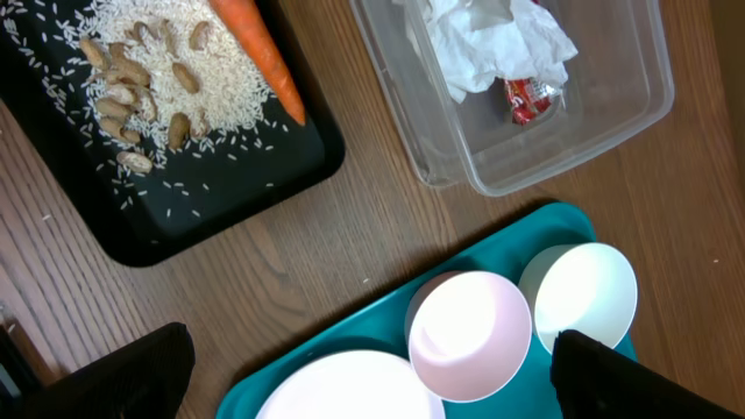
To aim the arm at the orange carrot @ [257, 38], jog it 8.6 centimeters left and 6.4 centimeters up.
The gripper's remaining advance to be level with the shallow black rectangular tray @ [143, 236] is 18.7 centimeters.
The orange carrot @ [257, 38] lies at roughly 28.1 centimeters from the camera.
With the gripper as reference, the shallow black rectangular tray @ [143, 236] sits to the left.
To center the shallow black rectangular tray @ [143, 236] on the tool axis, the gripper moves 18.2 centimeters left and 7.8 centimeters down.
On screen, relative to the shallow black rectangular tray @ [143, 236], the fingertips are lower.
